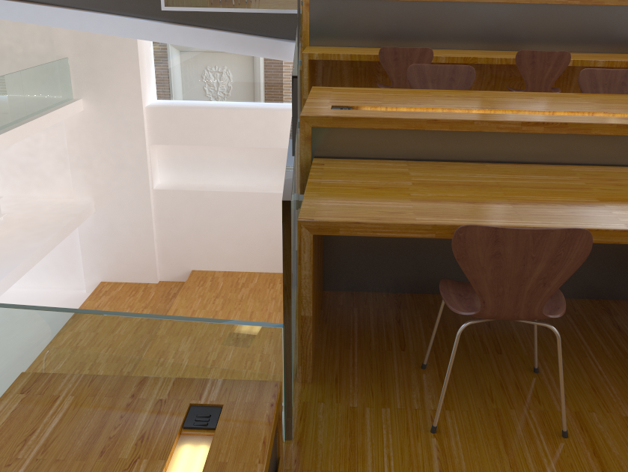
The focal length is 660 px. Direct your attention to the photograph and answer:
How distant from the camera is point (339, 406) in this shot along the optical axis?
219 centimetres

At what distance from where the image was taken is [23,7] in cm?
794

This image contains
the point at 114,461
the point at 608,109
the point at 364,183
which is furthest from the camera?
the point at 608,109

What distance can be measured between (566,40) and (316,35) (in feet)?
6.57

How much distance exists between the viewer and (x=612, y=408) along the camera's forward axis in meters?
2.18

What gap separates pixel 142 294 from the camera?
13579 millimetres

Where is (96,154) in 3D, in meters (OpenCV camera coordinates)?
(-4.23, -1.58, 13.10)

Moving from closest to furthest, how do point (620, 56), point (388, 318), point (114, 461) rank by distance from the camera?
point (114, 461), point (388, 318), point (620, 56)

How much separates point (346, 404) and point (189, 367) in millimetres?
555

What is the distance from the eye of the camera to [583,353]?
2.50 metres

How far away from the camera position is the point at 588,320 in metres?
2.74

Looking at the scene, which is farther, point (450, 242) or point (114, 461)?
point (450, 242)

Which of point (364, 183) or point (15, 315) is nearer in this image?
point (15, 315)

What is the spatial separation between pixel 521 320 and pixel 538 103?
1.47 m

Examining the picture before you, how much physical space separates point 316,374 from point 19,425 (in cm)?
99

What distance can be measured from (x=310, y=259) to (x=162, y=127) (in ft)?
37.3

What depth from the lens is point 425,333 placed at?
2.64 meters

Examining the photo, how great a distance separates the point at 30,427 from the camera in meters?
1.73

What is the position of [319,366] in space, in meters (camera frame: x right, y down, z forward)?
(0.02, 0.47, 2.41)

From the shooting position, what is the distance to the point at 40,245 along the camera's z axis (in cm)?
1131

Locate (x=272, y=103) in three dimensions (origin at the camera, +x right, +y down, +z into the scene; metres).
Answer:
(-0.81, -2.56, 12.86)

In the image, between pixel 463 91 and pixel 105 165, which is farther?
pixel 105 165

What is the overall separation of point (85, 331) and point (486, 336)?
150cm
